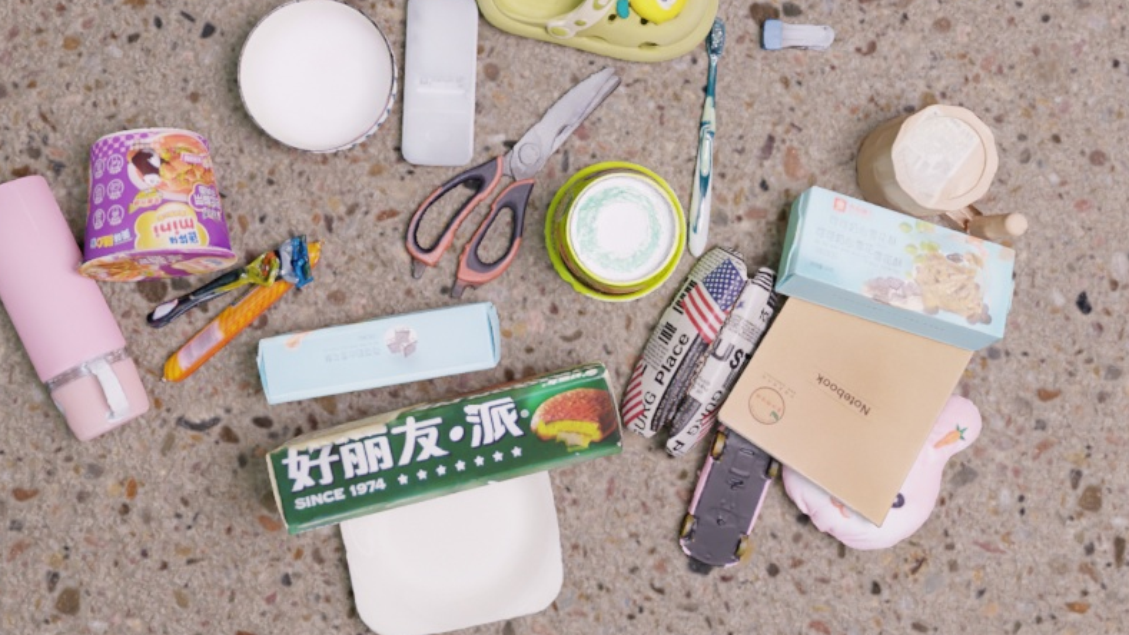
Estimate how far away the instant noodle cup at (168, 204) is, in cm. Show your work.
Opposite edges: (82, 254), (237, 255)
Actual size ≈ 11.5 cm
Apparent size = √((237 - 82)² + (255 - 254)²) = 155 px
Focal length ≈ 1310 px
Distance from the camera = focal length · actual size / apparent size = 1310 · 11.5 / 155 = 97.2 cm
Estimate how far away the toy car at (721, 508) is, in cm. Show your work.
Opposite edges: (747, 440), (700, 572)
Actual size ≈ 10.9 cm
Apparent size = √((747 - 700)² + (572 - 440)²) = 140 px
Distance from the camera = focal length · actual size / apparent size = 1310 · 10.9 / 140 = 102.0 cm
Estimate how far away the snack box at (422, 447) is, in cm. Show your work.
Opposite edges: (272, 490), (617, 403)
Actual size ≈ 25.5 cm
Apparent size = √((617 - 272)² + (490 - 403)²) = 356 px
Distance from the camera = focal length · actual size / apparent size = 1310 · 25.5 / 356 = 93.8 cm
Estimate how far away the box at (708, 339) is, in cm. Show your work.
Opposite edges: (742, 260), (642, 437)
Actual size ≈ 15.8 cm
Apparent size = √((742 - 642)² + (437 - 260)²) = 203 px
Distance from the camera = focal length · actual size / apparent size = 1310 · 15.8 / 203 = 102.0 cm
